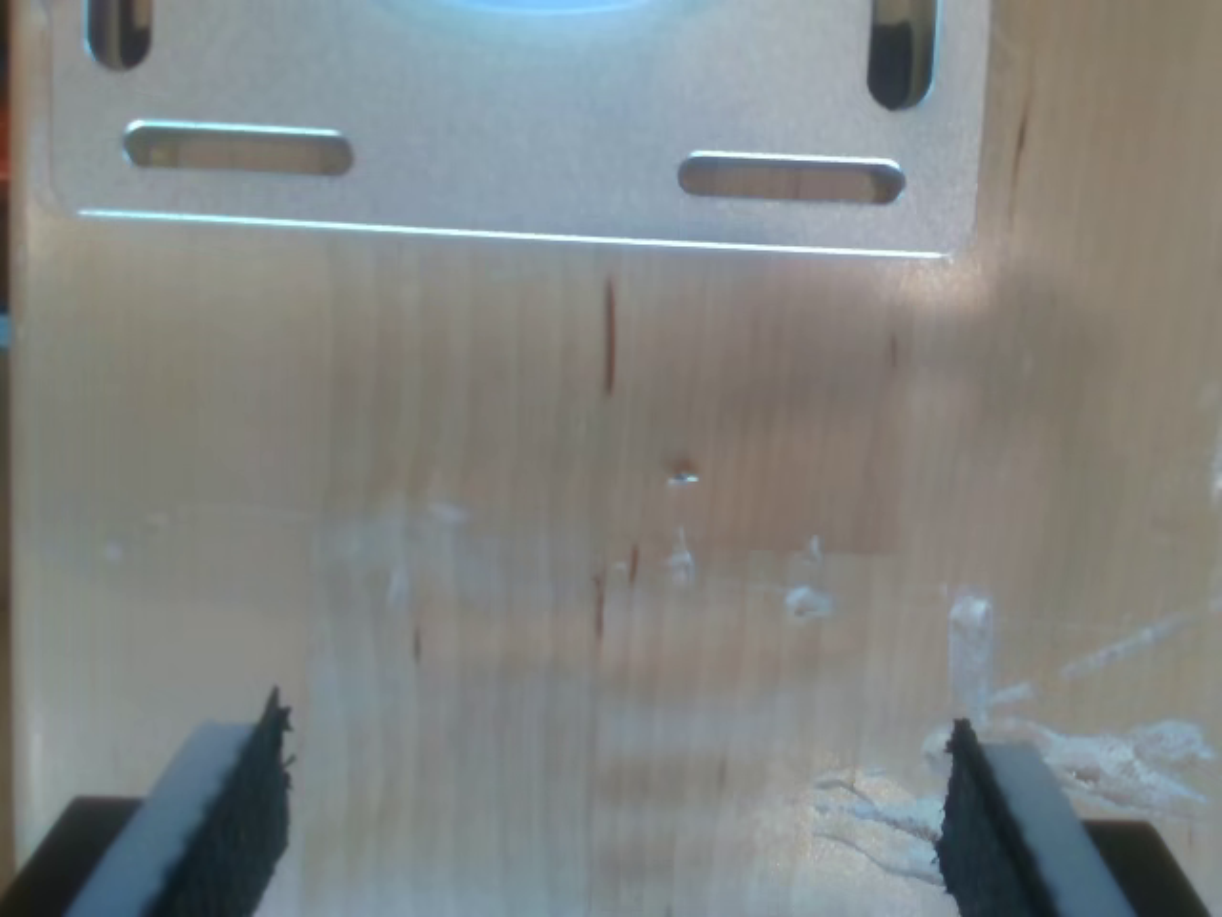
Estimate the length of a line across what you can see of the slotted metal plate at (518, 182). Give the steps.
Actual size ≈ 12.9 cm
Edge pixels: (41, 129), (982, 129)
Size in pixels = 982 − 41 = 941 px
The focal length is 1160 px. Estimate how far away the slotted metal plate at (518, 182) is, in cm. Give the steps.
Distance = focal length × actual size / size in pixels = 1160 × 12.9 / 941 = 15.9 cm
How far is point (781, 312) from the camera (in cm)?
16.6
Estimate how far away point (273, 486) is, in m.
0.17
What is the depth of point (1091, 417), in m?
0.17
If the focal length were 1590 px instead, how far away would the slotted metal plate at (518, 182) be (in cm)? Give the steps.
Distance = focal length × actual size / size in pixels = 1590 × 12.9 / 941 = 21.8 cm
